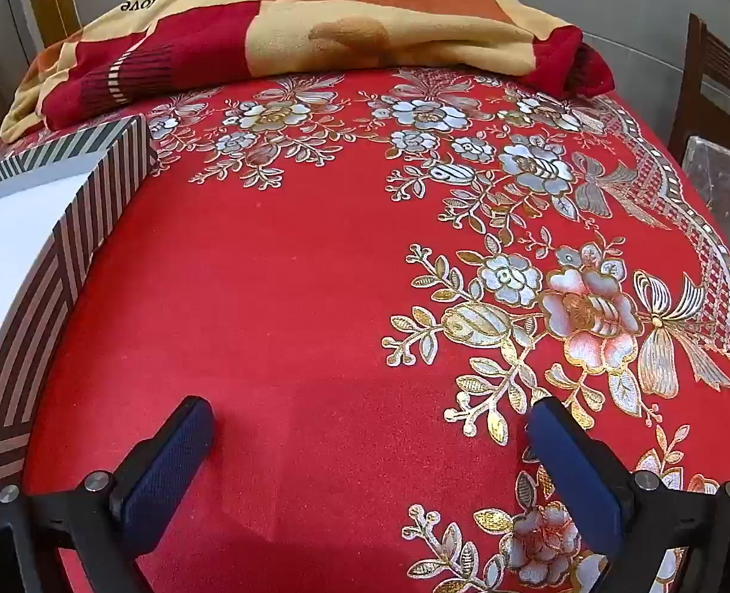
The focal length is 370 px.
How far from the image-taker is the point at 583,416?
0.358 feet

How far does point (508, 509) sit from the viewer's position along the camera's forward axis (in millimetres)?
93

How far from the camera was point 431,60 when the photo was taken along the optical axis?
27.3 centimetres

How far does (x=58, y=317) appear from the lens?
0.126m

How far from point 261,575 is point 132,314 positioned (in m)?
0.116

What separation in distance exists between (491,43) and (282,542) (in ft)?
1.211

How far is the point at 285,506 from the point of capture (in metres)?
0.096

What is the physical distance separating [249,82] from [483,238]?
0.827 feet

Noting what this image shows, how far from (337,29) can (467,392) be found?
28.3 cm

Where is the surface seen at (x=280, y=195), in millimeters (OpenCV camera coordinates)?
(-43, -51, 179)

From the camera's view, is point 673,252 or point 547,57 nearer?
point 673,252

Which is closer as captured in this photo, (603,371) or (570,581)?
(570,581)

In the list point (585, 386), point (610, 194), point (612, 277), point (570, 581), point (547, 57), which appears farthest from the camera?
point (547, 57)

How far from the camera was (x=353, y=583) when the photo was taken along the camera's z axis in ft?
0.270

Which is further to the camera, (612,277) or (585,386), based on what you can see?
(612,277)

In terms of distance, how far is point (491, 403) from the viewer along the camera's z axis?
0.377ft

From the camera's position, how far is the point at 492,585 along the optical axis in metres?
0.079

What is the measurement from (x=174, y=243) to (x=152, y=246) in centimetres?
1.4

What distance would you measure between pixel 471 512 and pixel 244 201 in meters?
0.168

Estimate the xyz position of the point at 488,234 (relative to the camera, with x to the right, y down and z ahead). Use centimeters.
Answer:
(5.6, -2.8, 16.0)

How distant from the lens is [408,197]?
0.175 metres

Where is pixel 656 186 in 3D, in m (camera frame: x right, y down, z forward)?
(0.203, -0.076, 0.190)

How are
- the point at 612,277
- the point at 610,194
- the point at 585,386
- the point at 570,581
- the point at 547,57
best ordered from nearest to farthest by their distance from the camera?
the point at 570,581 → the point at 585,386 → the point at 612,277 → the point at 610,194 → the point at 547,57
